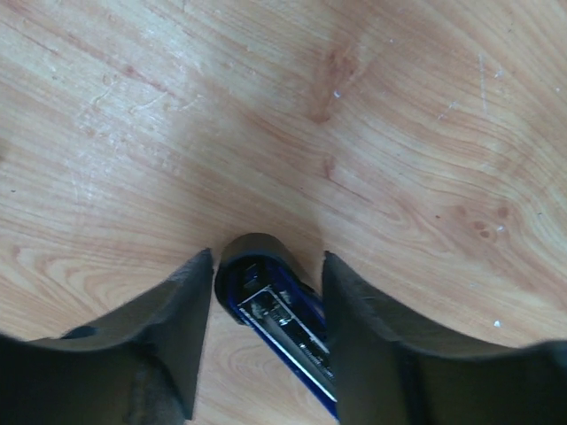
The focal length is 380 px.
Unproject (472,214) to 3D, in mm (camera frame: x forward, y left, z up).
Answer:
(159, -77, -1)

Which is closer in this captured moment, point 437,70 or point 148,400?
point 148,400

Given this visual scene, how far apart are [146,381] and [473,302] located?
157 millimetres

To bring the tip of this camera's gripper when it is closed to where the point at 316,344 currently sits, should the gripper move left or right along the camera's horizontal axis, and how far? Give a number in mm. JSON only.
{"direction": "right", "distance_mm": 19}

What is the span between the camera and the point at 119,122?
129 mm

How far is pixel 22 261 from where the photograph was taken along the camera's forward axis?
0.142 meters

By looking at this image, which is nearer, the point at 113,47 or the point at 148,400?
the point at 148,400

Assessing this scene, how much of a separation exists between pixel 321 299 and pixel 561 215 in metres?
0.109

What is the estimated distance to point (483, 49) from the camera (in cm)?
13.6

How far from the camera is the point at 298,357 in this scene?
0.141 metres

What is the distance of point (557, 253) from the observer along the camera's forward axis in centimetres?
17.2

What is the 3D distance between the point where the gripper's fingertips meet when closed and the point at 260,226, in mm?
14

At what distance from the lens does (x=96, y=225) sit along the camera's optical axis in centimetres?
14.1

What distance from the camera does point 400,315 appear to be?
0.088m

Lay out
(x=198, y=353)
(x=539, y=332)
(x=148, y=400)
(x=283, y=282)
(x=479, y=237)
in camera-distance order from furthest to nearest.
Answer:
1. (x=539, y=332)
2. (x=479, y=237)
3. (x=283, y=282)
4. (x=198, y=353)
5. (x=148, y=400)

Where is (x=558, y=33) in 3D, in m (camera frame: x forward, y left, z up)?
(0.137, -0.096, 0.063)

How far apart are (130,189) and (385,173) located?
3.76 inches

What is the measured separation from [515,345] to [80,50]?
0.736 feet

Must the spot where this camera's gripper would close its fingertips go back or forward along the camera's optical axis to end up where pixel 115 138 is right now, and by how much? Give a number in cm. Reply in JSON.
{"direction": "back", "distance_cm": 1.8}

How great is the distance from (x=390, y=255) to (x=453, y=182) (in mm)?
38

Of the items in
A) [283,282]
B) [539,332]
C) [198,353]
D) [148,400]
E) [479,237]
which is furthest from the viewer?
[539,332]

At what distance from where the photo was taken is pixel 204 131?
0.134 metres

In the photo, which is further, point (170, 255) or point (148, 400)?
point (170, 255)

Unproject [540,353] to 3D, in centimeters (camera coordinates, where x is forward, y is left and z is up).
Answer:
(3.7, -2.5, -1.3)

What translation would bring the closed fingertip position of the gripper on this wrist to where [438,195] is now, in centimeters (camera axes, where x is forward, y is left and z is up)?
(0.5, -6.8, 2.6)

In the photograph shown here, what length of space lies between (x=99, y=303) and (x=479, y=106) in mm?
166

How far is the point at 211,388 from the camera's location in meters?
0.176
